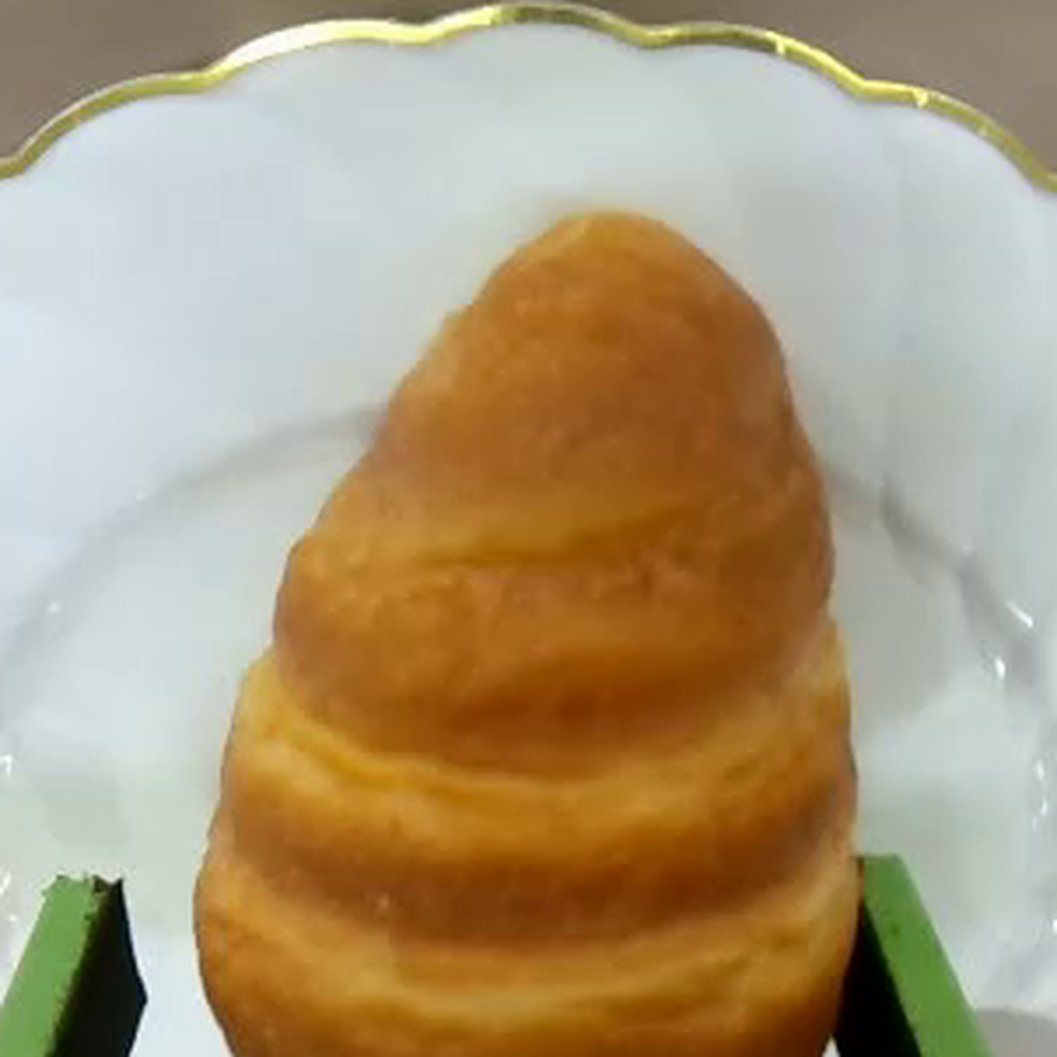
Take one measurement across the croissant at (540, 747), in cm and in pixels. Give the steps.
True size ≈ 6.0 cm
Edge pixels: (241, 684), (854, 813)
Size in pixels = √((854 - 241)² + (813 - 684)²) = 626 px
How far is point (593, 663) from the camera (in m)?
0.101
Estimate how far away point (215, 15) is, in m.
0.117
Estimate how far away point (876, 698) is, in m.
0.135
